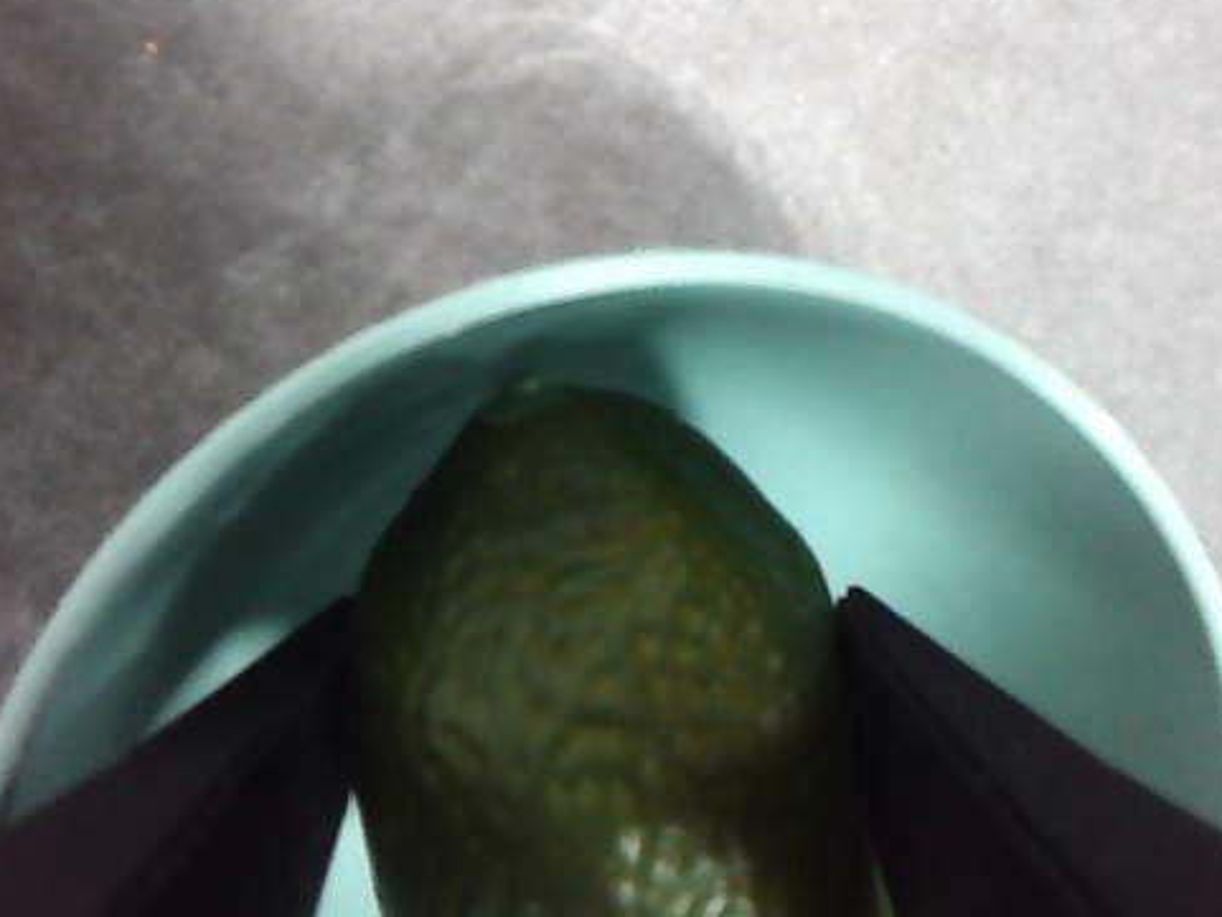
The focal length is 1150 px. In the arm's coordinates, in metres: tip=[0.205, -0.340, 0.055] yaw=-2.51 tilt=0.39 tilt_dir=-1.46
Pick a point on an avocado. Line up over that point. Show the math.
Avocado: pixel (600, 689)
Spot straight below the gripper: (612, 626)
Error right in the picture ≈ -0.008 m
Error up in the picture ≈ 0.003 m
Picture right, in the arm's axes = (cos(yaw), sin(yaw)) = (cos(-2.51), sin(-2.51)) = (-0.807, -0.590)
Picture up, in the arm's axes = (-sin(yaw), cos(yaw)) = (0.590, -0.807)
Move = error right × picture right + error up × picture up = -0.008 × (-0.807, -0.590) + 0.003 × (0.590, -0.807) = (0.008, 0.002) m
Goal = tip + move = (0.205, -0.340) + (0.008, 0.002) = (0.213, -0.338) m
Distance to move = √(0.008² + 0.002²) = 0.008 m
Lined up before moving (within 0.02 m)? 0.008 < 0.02, so yes
